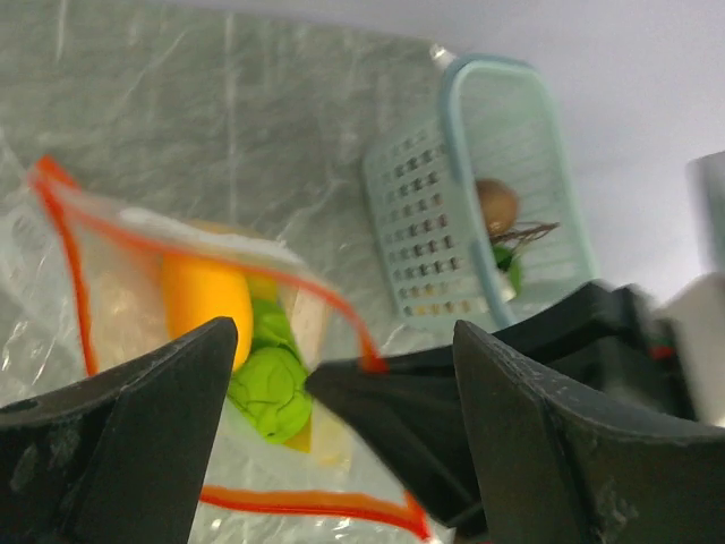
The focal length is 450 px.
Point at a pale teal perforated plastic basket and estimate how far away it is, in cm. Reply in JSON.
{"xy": [489, 127], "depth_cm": 55.6}
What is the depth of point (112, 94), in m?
0.388
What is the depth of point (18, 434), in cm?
5.8
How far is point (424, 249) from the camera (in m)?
0.471
